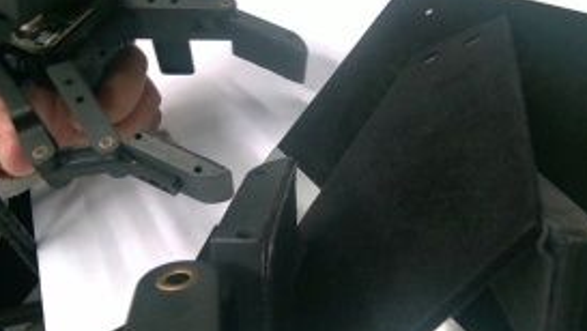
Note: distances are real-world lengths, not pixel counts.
Question: Now find how far the spot at pixel 336,310 is from the spot at pixel 269,63.
Answer: About 165 mm

Question: Now find how far the spot at pixel 74,252 is from the spot at pixel 149,123.
Answer: About 86 mm

Question: Now find how far the spot at pixel 278,134 is from the spot at pixel 422,329.
Answer: About 179 mm

Question: Give the depth of the spot at pixel 530,39 relative to the camera.
Answer: About 158 mm

Question: What's the depth of the spot at pixel 149,123 in this frame?
Answer: About 268 mm

Question: distance camera the spot at pixel 278,134
Answer: About 241 mm

